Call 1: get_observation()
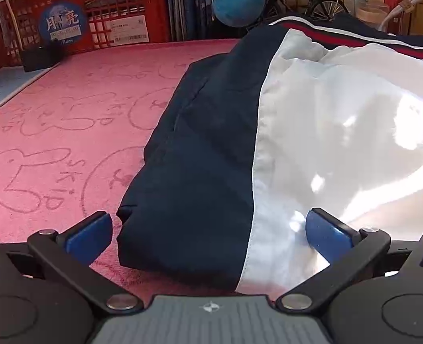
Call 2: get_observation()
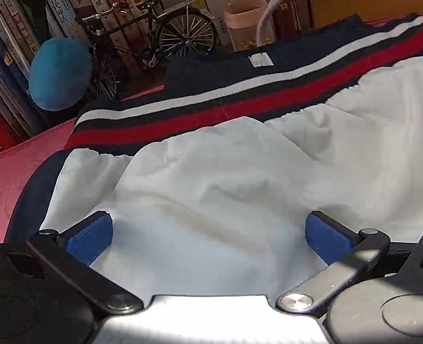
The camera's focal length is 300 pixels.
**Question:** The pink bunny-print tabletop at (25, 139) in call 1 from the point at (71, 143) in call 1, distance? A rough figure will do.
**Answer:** 63mm

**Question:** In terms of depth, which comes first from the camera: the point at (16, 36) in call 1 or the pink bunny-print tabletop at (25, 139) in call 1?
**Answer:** the pink bunny-print tabletop at (25, 139) in call 1

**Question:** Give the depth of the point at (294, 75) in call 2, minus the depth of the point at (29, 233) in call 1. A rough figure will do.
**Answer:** 27mm

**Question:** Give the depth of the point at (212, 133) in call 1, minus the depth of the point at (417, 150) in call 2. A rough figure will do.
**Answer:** 57mm

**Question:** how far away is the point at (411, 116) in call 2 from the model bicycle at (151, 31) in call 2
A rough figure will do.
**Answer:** 257mm

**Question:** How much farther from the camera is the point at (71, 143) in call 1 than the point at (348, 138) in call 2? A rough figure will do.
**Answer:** 85mm

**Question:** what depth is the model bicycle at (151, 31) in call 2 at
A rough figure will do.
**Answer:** 284mm

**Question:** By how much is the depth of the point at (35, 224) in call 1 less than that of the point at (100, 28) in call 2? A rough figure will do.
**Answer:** 103mm

